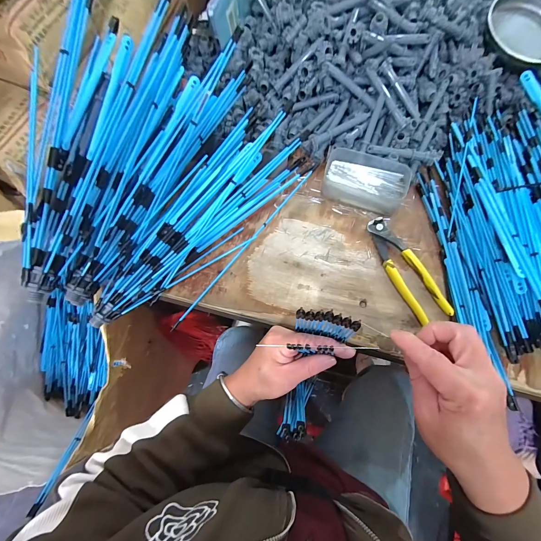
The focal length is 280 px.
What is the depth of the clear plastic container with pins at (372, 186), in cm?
41.3
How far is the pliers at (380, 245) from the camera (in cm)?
38.4
